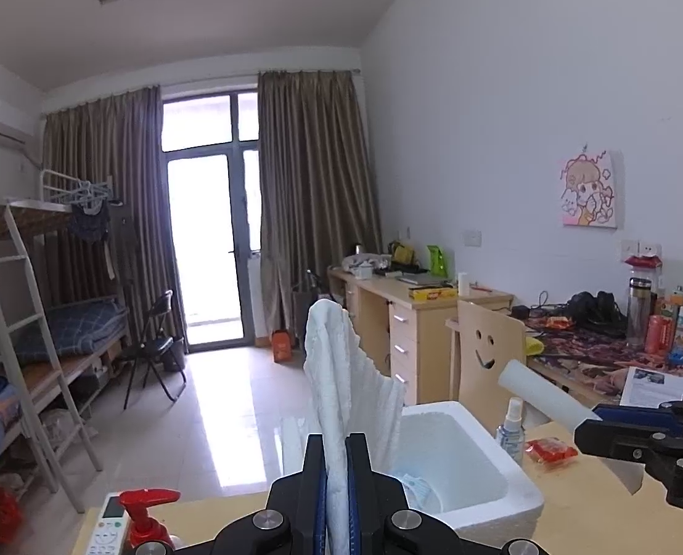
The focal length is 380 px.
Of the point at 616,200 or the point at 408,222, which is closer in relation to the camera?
the point at 616,200

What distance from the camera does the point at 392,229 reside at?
3400mm

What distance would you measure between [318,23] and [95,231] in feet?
8.746

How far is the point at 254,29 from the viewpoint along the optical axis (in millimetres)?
2969

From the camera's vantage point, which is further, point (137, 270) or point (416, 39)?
point (137, 270)

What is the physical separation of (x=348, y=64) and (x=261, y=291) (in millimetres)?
2561

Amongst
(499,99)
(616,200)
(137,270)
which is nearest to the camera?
(616,200)

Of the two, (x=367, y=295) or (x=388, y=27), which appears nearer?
(x=367, y=295)

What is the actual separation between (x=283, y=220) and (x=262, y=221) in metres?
0.201

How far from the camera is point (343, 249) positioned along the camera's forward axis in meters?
3.677

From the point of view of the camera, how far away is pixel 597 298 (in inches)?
43.28

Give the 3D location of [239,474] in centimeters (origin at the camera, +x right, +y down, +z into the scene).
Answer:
(-49.1, 92.2, 158.1)

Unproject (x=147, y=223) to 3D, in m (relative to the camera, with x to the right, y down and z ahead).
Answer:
(-1.801, -0.568, 3.231)

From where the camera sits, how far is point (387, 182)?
3387 millimetres

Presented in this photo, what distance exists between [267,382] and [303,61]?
10.314 feet

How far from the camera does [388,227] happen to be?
350.6cm

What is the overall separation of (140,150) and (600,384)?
12.428 ft

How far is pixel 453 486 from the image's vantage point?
12.15 inches

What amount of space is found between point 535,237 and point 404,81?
6.065 ft

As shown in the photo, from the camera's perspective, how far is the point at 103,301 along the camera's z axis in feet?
9.860

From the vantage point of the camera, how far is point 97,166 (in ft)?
9.928

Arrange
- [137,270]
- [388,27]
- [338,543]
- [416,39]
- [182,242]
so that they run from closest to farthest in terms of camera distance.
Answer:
[338,543], [416,39], [388,27], [137,270], [182,242]

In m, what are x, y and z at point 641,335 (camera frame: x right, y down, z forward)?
(0.923, 0.127, 0.891)
